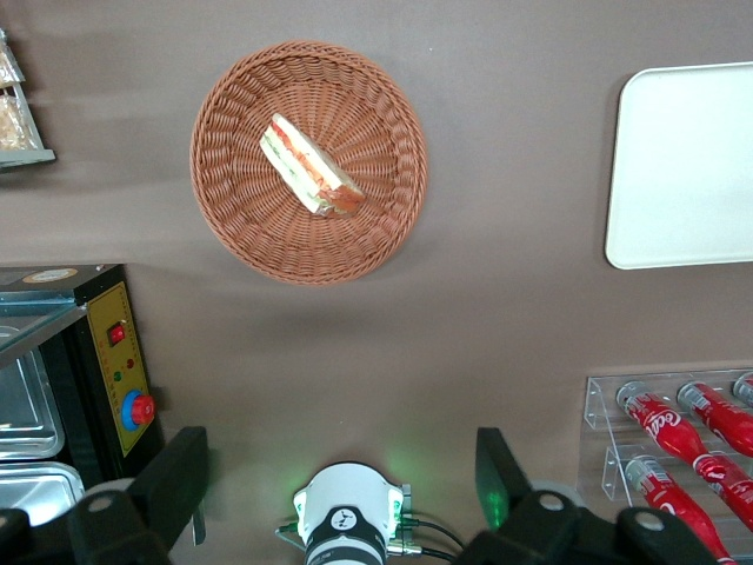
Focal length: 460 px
Input: Give the two-axis move, ignoring depth, that centers the gripper on the sandwich at (x=310, y=166). (Unit: centimetres)
Output: 6.5cm to the left, 13.0cm up
